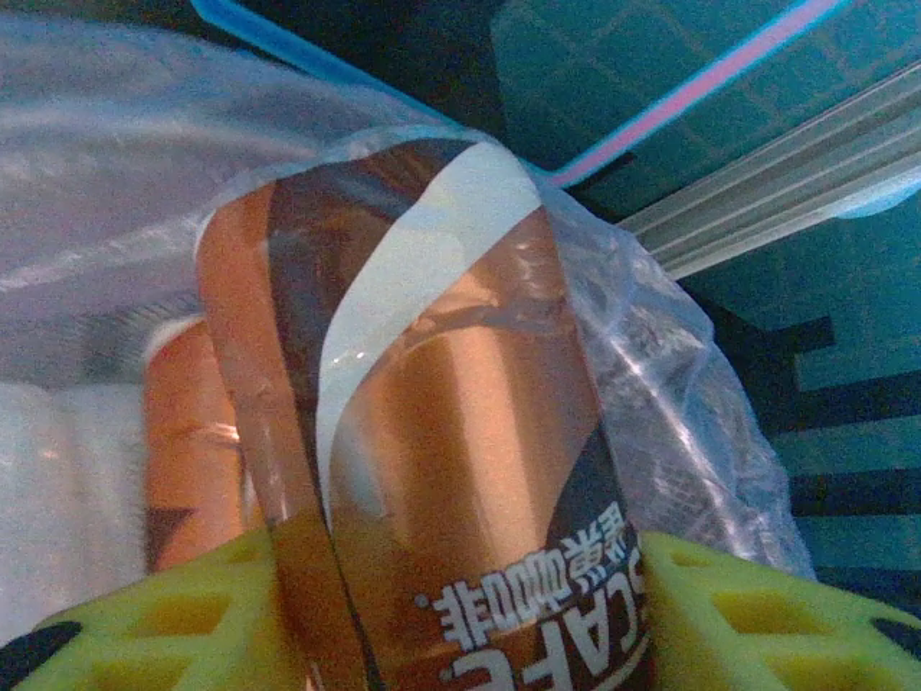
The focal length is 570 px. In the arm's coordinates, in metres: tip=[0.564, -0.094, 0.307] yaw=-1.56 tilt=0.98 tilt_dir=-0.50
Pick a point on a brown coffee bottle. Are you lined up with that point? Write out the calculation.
Brown coffee bottle: pixel (446, 504)
Where the gripper would land if lowered straight down: (471, 560)
Offset right in the image: about -0.021 m
Offset up in the image: about 0.007 m
Image right, in the arm's axes = (cos(yaw), sin(yaw)) = (cos(-1.56), sin(-1.56)) = (0.011, -1.000)
Image up, in the arm's axes = (-sin(yaw), cos(yaw)) = (1.000, 0.011)
Move = offset right * image right + offset up * image up = -0.021 * (0.011, -1.000) + 0.007 * (1.000, 0.011) = (0.007, 0.021) m
Target = tip + move = (0.564, -0.094) + (0.007, 0.021) = (0.571, -0.073) m
Distance to move = sqrt(0.007^2 + 0.021^2) = 0.022 m
Lined up (within 0.02 m)? 0.022 >= 0.02, so no
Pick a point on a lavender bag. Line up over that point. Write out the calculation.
Lavender bag: pixel (677, 389)
Where the gripper would land if lowered straight down: (471, 560)
Offset right in the image: about 0.067 m
Offset up in the image: about 0.041 m
Image right, in the arm's axes = (cos(yaw), sin(yaw)) = (cos(-1.56), sin(-1.56)) = (0.011, -1.000)
Image up, in the arm's axes = (-sin(yaw), cos(yaw)) = (1.000, 0.011)
Move = offset right * image right + offset up * image up = 0.067 * (0.011, -1.000) + 0.041 * (1.000, 0.011) = (0.042, -0.067) m
Target = tip + move = (0.564, -0.094) + (0.042, -0.067) = (0.606, -0.161) m
Distance to move = sqrt(0.042^2 + (-0.067)^2) = 0.079 m
Lined up to begin with (within 0.02 m)? 0.079 >= 0.02, so no
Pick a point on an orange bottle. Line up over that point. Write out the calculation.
Orange bottle: pixel (180, 432)
Where the gripper would land if lowered straight down: (471, 560)
Offset right in the image: about -0.039 m
Offset up in the image: about 0.025 m
Image right, in the arm's axes = (cos(yaw), sin(yaw)) = (cos(-1.56), sin(-1.56)) = (0.011, -1.000)
Image up, in the arm's axes = (-sin(yaw), cos(yaw)) = (1.000, 0.011)
Move = offset right * image right + offset up * image up = -0.039 * (0.011, -1.000) + 0.025 * (1.000, 0.011) = (0.025, 0.039) m
Target = tip + move = (0.564, -0.094) + (0.025, 0.039) = (0.589, -0.055) m
Distance to move = sqrt(0.025^2 + 0.039^2) = 0.046 m
Lined up to begin with (within 0.02 m)? 0.046 >= 0.02, so no
